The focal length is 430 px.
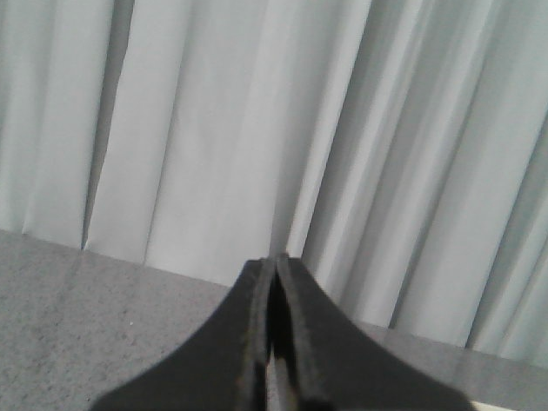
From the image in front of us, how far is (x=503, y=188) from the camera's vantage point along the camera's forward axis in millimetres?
682

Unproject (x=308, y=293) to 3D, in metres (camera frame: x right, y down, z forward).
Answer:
(0.008, 0.020, 0.098)

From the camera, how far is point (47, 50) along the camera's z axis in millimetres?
590

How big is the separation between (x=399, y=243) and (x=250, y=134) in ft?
0.971

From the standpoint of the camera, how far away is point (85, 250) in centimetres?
63.9

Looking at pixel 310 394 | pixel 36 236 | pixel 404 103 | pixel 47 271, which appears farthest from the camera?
pixel 404 103

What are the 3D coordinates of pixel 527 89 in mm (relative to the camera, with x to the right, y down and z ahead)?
(394, -180, 662)

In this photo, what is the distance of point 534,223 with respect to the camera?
0.705 m

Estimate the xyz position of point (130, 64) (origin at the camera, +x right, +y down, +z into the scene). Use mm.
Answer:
(-197, -194, 583)

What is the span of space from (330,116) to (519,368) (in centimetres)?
49.8

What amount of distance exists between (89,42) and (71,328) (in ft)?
1.244

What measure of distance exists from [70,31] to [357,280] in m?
0.576

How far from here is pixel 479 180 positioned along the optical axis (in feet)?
2.282

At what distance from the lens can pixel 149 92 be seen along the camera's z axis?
595mm

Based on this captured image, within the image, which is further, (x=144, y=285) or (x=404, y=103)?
(x=404, y=103)

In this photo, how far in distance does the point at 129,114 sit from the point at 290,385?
58.0 cm

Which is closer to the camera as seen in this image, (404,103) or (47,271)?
(47,271)

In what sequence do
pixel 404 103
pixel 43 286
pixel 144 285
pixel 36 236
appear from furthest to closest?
pixel 404 103
pixel 36 236
pixel 144 285
pixel 43 286

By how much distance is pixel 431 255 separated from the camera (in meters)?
0.729

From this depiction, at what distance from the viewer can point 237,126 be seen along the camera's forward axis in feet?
2.065

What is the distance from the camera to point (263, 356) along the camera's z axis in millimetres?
79

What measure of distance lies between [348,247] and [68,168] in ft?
1.460

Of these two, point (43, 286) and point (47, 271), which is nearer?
point (43, 286)
